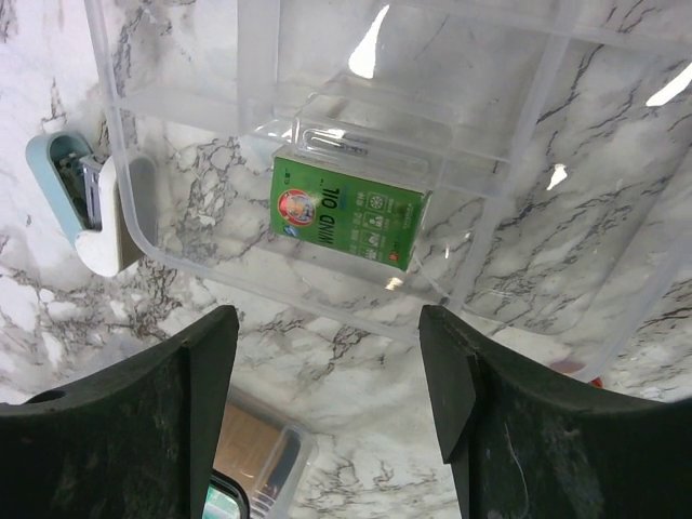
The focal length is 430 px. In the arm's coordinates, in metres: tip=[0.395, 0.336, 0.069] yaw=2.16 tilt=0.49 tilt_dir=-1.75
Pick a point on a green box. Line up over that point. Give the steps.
Green box: at (354, 215)
Spot straight below the gripper: (369, 249)
Error right in the image ≈ 0.000 m
Error up in the image ≈ 0.027 m
Image right, in the arm's axes = (cos(yaw), sin(yaw)) = (cos(2.16), sin(2.16)) = (-0.556, 0.831)
Image up, in the arm's axes = (-sin(yaw), cos(yaw)) = (-0.831, -0.556)
Move = error right * image right + error up * image up = 0.000 * (-0.556, 0.831) + 0.027 * (-0.831, -0.556) = (-0.022, -0.015) m
Goal = tip + move = (0.395, 0.336) + (-0.022, -0.015) = (0.373, 0.321) m
Distance to move = sqrt((-0.022)^2 + (-0.015)^2) = 0.027 m
Lined up before the move (within 0.02 m)? 0.027 >= 0.02, so no
